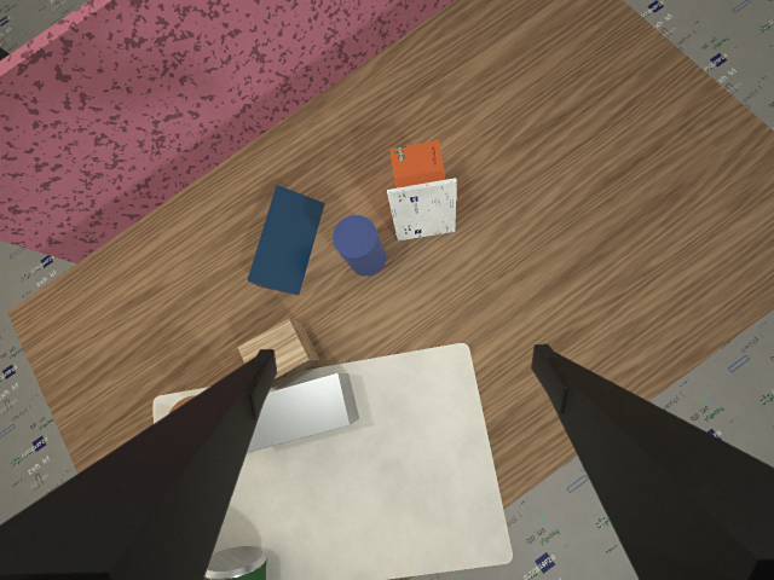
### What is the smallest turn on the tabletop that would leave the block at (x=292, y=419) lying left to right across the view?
15 degrees.

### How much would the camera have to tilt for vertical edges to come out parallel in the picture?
77 degrees.

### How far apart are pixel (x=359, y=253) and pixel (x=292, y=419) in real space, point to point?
18.8 centimeters.

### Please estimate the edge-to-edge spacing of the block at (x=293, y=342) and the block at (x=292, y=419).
0.8 centimeters.

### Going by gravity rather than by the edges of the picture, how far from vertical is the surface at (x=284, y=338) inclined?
90 degrees.

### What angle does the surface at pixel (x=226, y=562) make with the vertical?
0 degrees.

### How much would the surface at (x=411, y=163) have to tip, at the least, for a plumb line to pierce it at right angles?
0 degrees.

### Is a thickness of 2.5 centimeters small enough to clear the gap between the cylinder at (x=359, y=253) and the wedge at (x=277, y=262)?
Yes.

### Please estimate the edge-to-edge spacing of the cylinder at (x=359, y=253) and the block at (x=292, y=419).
12.0 centimeters.

